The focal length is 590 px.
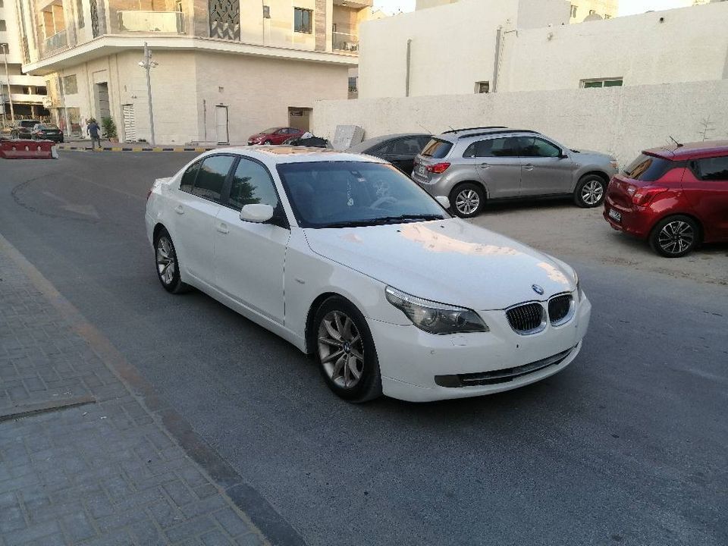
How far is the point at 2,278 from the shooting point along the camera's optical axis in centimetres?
684

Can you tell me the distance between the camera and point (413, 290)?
11.9 feet

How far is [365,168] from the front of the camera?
5375 millimetres

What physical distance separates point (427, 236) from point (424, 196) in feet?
3.53

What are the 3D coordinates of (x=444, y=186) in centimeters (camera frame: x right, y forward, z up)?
(160, 1169, 170)

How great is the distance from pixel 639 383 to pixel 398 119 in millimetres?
19352

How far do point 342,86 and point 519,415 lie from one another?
43255mm

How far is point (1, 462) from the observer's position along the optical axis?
327 centimetres

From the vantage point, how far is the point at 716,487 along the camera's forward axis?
3.20 meters

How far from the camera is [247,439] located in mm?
3619

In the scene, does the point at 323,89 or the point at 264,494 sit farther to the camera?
the point at 323,89

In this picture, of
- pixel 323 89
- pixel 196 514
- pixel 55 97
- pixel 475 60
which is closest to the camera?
pixel 196 514

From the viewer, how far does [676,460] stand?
3.44 meters

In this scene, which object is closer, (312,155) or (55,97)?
(312,155)

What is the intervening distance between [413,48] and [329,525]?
26808 millimetres

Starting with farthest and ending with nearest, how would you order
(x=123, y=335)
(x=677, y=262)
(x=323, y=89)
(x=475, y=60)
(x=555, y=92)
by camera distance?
(x=323, y=89), (x=475, y=60), (x=555, y=92), (x=677, y=262), (x=123, y=335)

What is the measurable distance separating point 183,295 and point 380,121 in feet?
60.0

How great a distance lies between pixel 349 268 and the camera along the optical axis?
3934 millimetres

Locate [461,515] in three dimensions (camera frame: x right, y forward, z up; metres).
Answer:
(0.49, 2.97, -1.22)

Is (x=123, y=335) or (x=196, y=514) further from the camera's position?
(x=123, y=335)

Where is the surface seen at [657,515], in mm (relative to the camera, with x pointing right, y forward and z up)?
(1469, 2965, -1214)

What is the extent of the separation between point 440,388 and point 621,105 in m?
13.7

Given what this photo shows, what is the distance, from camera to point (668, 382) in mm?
4449
